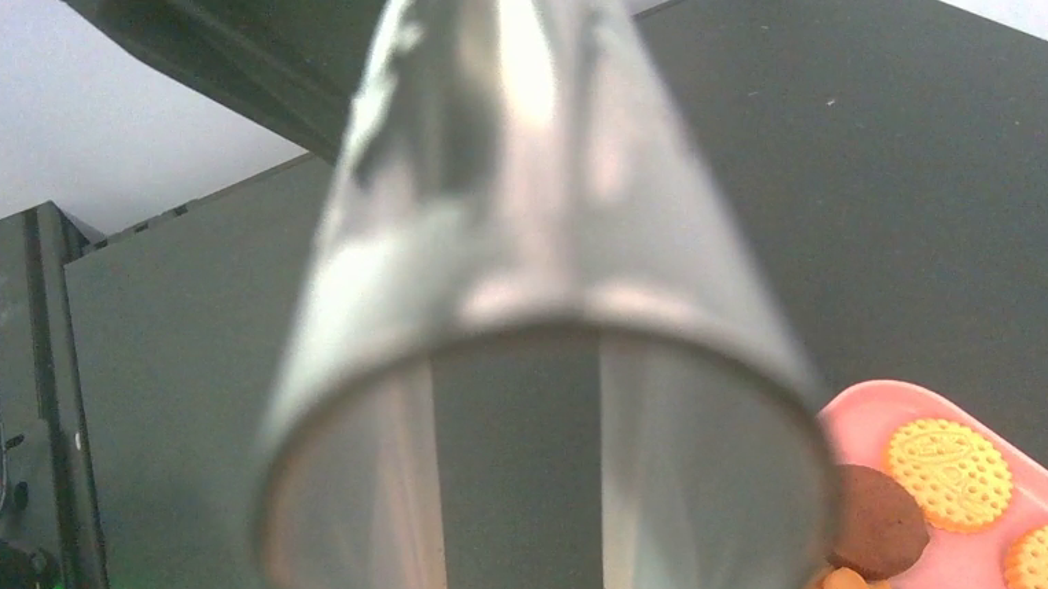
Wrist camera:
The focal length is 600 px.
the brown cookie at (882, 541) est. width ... 3.2cm
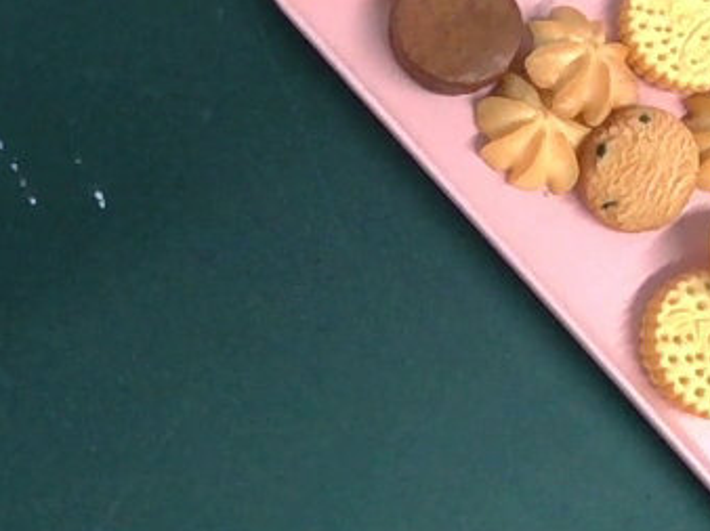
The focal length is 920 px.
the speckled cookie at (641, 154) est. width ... 4.1cm
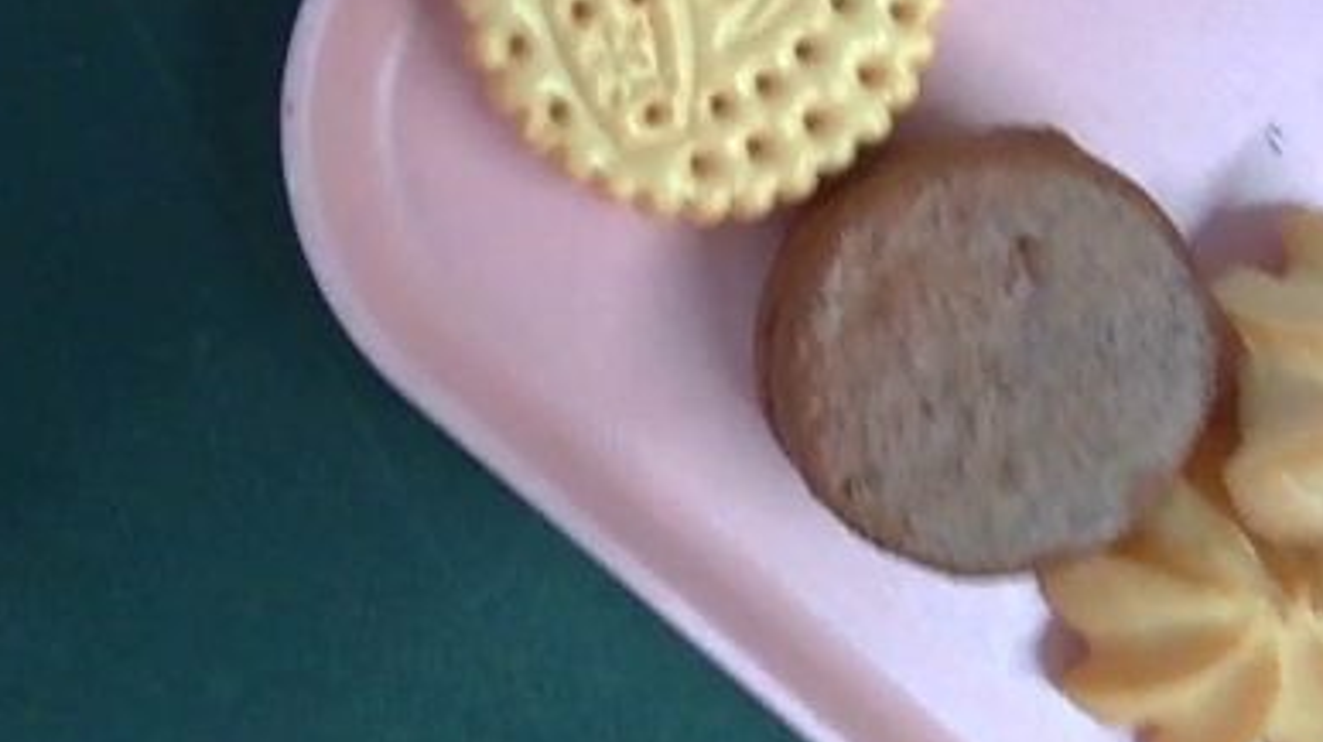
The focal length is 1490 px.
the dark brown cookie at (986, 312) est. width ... 4.3cm
